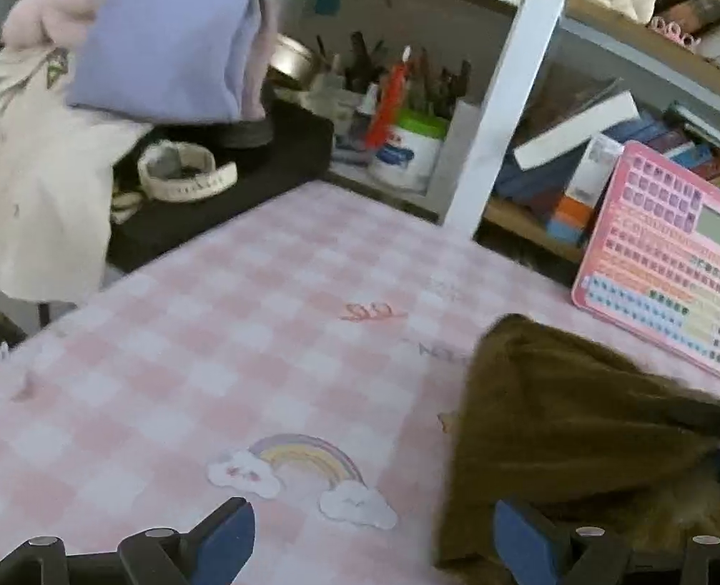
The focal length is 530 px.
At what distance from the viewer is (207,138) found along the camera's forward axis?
1.764 ft

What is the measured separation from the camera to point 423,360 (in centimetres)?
39.7

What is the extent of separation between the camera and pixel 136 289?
37.5 cm

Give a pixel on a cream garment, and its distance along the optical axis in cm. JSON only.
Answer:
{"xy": [24, 185], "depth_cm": 42.6}

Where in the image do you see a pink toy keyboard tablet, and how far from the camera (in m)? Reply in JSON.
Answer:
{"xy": [690, 270], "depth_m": 0.552}

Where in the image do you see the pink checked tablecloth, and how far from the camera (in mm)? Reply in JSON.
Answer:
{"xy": [201, 357], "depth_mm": 331}

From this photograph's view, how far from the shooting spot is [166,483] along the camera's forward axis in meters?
0.244

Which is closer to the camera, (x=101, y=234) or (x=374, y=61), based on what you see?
(x=101, y=234)

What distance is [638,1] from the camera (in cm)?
47.8

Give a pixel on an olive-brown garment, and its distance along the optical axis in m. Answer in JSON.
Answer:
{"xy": [574, 450], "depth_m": 0.253}

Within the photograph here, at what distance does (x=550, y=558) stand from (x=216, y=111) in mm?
483

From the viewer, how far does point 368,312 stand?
43.2 centimetres

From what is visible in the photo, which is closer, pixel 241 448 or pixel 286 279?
pixel 241 448

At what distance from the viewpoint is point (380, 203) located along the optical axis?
65.9 cm

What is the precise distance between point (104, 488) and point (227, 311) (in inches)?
6.86

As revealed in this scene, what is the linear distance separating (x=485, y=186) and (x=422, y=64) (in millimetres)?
292

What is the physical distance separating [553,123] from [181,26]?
0.411 meters

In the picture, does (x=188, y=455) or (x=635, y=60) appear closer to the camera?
(x=188, y=455)

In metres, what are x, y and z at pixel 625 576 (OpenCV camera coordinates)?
(0.047, 0.049, 0.076)

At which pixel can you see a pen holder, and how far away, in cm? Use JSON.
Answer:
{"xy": [410, 121], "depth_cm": 68.0}

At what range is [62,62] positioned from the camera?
1.563ft

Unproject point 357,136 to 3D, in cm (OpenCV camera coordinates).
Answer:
(-0.5, -23.3, 77.4)

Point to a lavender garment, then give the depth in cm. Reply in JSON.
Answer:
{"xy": [165, 26], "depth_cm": 45.1}
